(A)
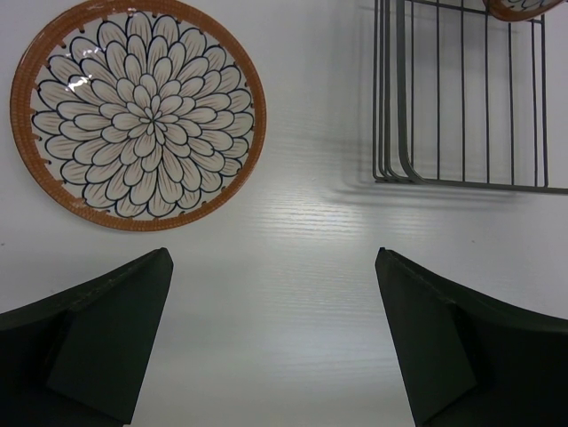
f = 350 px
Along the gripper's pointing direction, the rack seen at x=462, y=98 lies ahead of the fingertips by 26.9 centimetres.
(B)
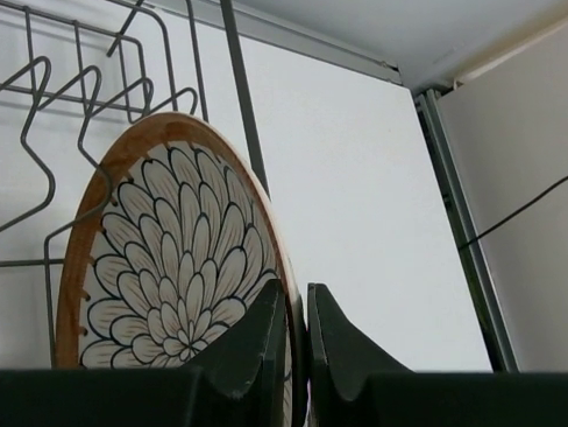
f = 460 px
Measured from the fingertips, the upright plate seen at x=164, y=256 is 8.4 centimetres away.
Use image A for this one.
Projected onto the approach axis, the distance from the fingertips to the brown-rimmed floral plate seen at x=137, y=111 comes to 19.5 centimetres.
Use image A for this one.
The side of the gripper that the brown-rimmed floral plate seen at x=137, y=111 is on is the left.
